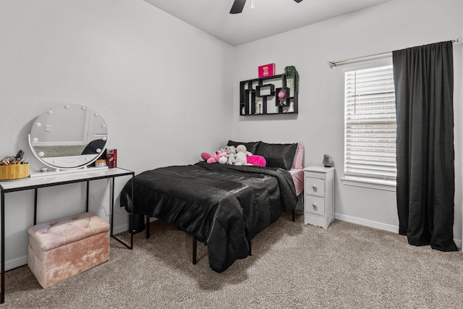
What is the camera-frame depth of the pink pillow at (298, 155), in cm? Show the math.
Edge pixels: (302, 142), (295, 169)
Physical size across the line of sight: about 39.3 cm
Size in the image = sqrt((302 - 295)^2 + (169 - 142)^2) = 28 px
Focal length: about 240 px
Distance from the camera = focal length * physical size / size in the image = 240 * 39.3 / 28 = 336.9 cm
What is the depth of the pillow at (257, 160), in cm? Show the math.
Edge pixels: (246, 159), (266, 162)
Physical size across the line of sight: about 27.4 cm
Size in the image = sqrt((266 - 246)^2 + (162 - 159)^2) = 20 px
Distance from the camera = focal length * physical size / size in the image = 240 * 27.4 / 20 = 328.8 cm
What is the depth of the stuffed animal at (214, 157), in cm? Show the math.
Edge pixels: (200, 156), (228, 156)
Physical size across the line of sight: about 40.2 cm
Size in the image = 228 - 200 = 28 px
Distance from the camera = focal length * physical size / size in the image = 240 * 40.2 / 28 = 344.6 cm
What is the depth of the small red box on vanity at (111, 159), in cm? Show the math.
Edge pixels: (111, 149), (111, 168)
Physical size across the line of sight: about 20.2 cm
Size in the image = 168 - 149 = 19 px
Distance from the camera = focal length * physical size / size in the image = 240 * 20.2 / 19 = 255.2 cm
